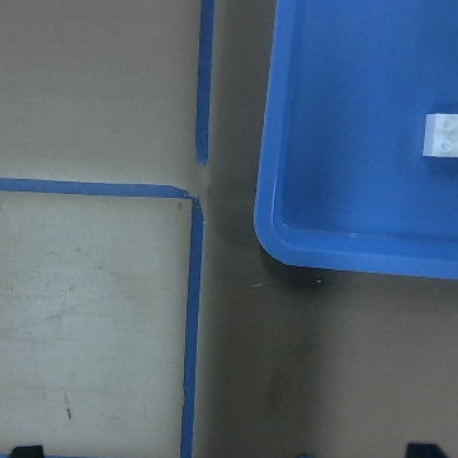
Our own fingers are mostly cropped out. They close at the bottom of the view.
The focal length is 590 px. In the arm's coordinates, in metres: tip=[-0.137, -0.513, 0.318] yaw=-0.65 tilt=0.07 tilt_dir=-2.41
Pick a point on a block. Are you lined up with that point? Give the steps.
Block: pixel (451, 135)
Spot straight below the gripper: (202, 242)
Gap right in the image ≈ 0.186 m
Gap up in the image ≈ 0.085 m
Image right, in the arm's axes = (cos(yaw), sin(yaw)) = (cos(-0.65), sin(-0.65)) = (0.796, -0.605)
Image up, in the arm's axes = (-sin(yaw), cos(yaw)) = (0.605, 0.796)
Move = gap right × image right + gap up × image up = 0.186 × (0.796, -0.605) + 0.085 × (0.605, 0.796) = (0.199, -0.045) m
Target = tip + move = (-0.137, -0.513) + (0.199, -0.045) = (0.062, -0.558) m
Length of the move = √(0.199² + (-0.045)²) = 0.204 m
Lined up (within 0.02 m)? 0.204 ≥ 0.02, so no
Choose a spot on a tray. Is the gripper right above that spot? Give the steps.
Tray: pixel (400, 27)
Spot straight below the gripper: (202, 242)
Gap right in the image ≈ 0.151 m
Gap up in the image ≈ 0.167 m
Image right, in the arm's axes = (cos(yaw), sin(yaw)) = (cos(-0.65), sin(-0.65)) = (0.796, -0.605)
Image up, in the arm's axes = (-sin(yaw), cos(yaw)) = (0.605, 0.796)
Move = gap right × image right + gap up × image up = 0.151 × (0.796, -0.605) + 0.167 × (0.605, 0.796) = (0.221, 0.042) m
Target = tip + move = (-0.137, -0.513) + (0.221, 0.042) = (0.084, -0.471) m
Length of the move = √(0.221² + 0.042²) = 0.225 m
Lined up (within 0.02 m)? 0.225 ≥ 0.02, so no
